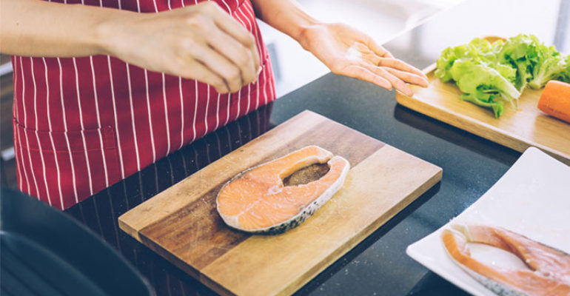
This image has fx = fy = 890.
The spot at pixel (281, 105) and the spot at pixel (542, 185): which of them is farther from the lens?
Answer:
spot at pixel (281, 105)
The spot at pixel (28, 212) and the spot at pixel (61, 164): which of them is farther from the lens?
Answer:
spot at pixel (61, 164)
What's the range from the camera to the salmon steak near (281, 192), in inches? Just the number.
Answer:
38.4
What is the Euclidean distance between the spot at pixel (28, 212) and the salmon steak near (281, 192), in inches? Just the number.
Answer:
10.8
